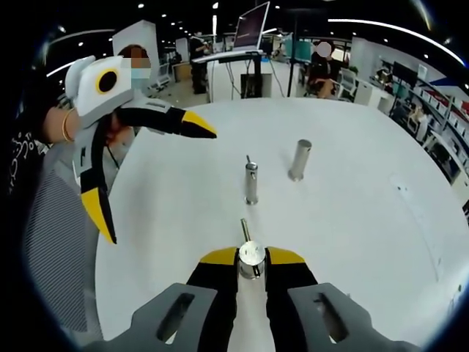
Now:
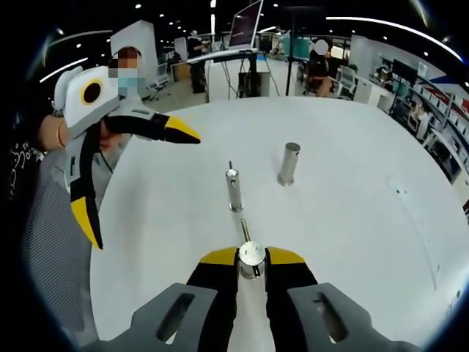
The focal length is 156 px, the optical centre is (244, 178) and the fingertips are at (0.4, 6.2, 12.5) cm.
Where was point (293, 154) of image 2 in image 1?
[304, 151]
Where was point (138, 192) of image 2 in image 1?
[146, 188]
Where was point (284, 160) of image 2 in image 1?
[296, 157]
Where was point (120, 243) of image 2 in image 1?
[130, 239]
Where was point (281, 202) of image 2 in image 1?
[291, 198]
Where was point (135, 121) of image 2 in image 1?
[150, 114]
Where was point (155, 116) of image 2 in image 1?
[171, 110]
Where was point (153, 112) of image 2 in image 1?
[169, 106]
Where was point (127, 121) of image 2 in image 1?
[141, 113]
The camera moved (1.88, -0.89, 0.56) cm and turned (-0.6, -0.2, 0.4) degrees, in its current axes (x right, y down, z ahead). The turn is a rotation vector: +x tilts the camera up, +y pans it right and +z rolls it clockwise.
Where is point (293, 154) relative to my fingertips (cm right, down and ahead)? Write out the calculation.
In image 1: (304, 151)
Lens distortion: too large to triangulate
Depth ≈ 18.5 cm
Right of the camera ≈ 6.0 cm
Down from the camera ≈ -3.0 cm
Offset = (right, down, depth) − fingertips = (6.0, -3.0, 18.5) − (0.4, 6.2, 12.5) = (5.6, -9.2, 6.0) cm
Would closing now pinch that exact spot? no
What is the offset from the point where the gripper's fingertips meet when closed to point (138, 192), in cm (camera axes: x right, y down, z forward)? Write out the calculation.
In image 1: (146, 188)
Lens distortion: too large to triangulate
Depth ≈ 22.2 cm
Right of the camera ≈ -18.3 cm
Down from the camera ≈ 2.3 cm
Offset = (right, down, depth) − fingertips = (-18.3, 2.3, 22.2) − (0.4, 6.2, 12.5) = (-18.7, -3.9, 9.7) cm
Would closing now pinch that exact spot? no
